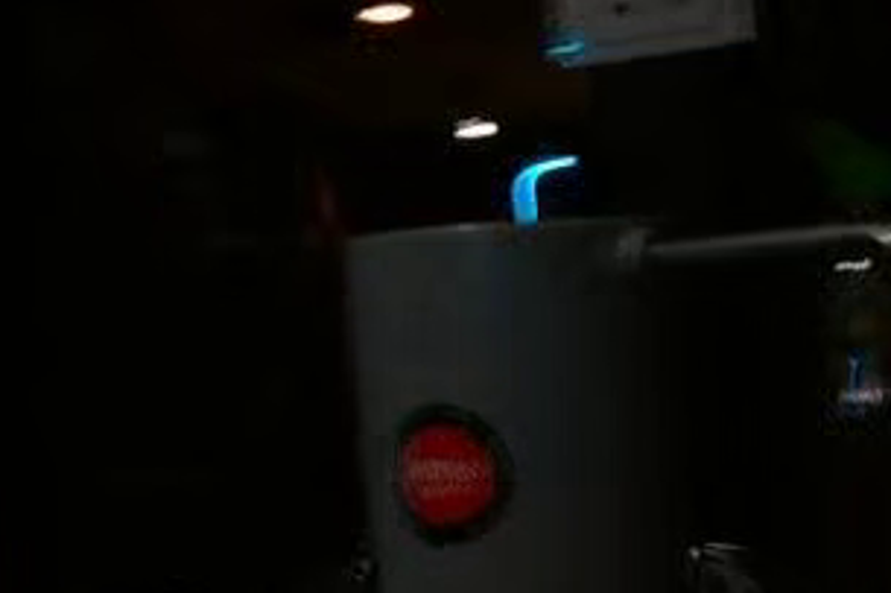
Q: How wide does the red round sticker measure? Give it in mm.
A: 38 millimeters
